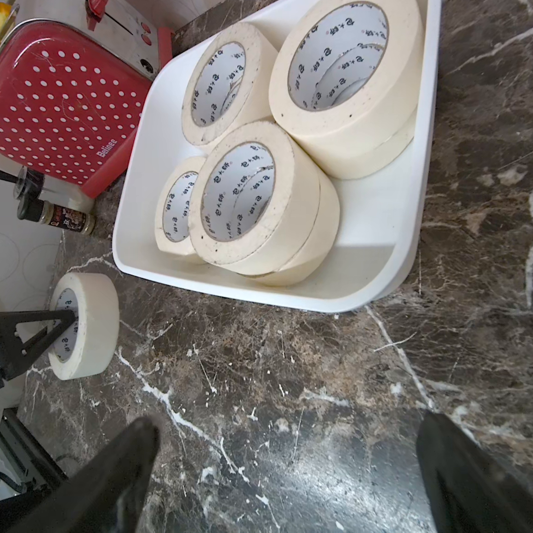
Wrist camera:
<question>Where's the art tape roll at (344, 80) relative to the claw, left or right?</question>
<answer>Hmm, right.</answer>
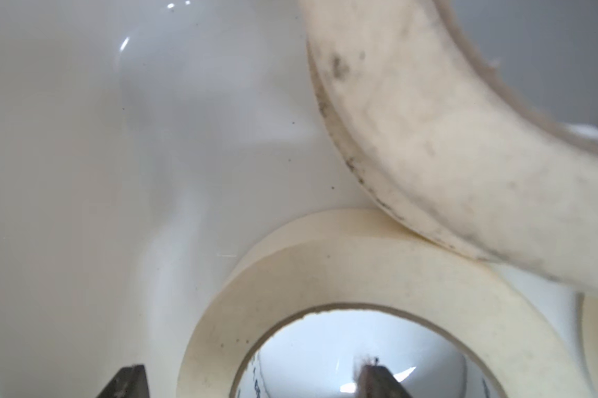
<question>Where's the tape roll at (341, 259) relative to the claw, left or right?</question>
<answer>Hmm, right.</answer>
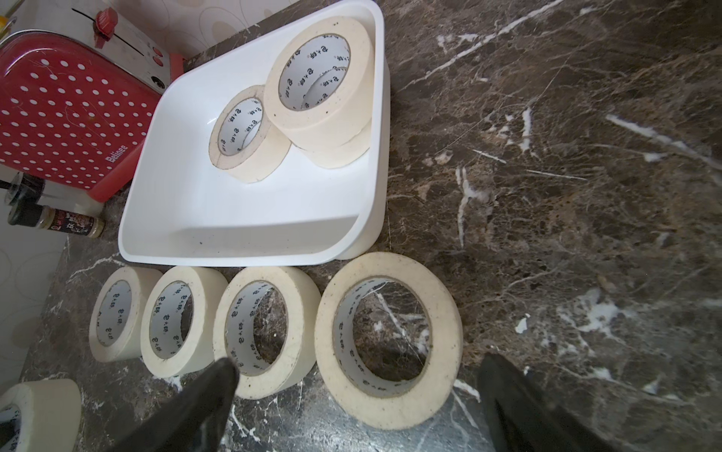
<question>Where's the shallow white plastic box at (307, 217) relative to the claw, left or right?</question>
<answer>Hmm, left.</answer>
